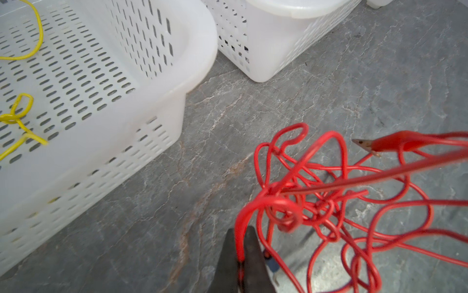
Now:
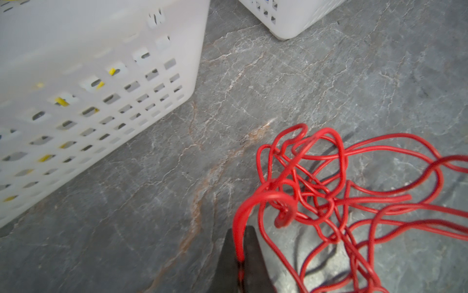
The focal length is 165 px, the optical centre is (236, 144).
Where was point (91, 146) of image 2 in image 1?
[92, 193]
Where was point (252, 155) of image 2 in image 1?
[233, 188]
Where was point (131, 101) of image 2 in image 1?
[126, 157]
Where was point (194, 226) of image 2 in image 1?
[183, 257]
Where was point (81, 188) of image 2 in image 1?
[80, 227]
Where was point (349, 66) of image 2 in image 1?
[316, 102]
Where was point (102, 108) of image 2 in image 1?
[102, 168]
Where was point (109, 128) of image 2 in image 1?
[108, 178]
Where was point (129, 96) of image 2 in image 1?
[123, 155]
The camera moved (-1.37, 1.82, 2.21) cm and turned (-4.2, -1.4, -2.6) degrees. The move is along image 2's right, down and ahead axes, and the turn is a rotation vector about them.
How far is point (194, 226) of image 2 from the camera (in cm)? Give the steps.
In image 1: (183, 257)
Lens distortion: small, but non-square pixels can throw off triangulation
Depth ≈ 12.0 cm
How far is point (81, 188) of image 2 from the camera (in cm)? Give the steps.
In image 1: (80, 227)
Lens distortion: small, but non-square pixels can throw off triangulation
Depth ≈ 12.3 cm
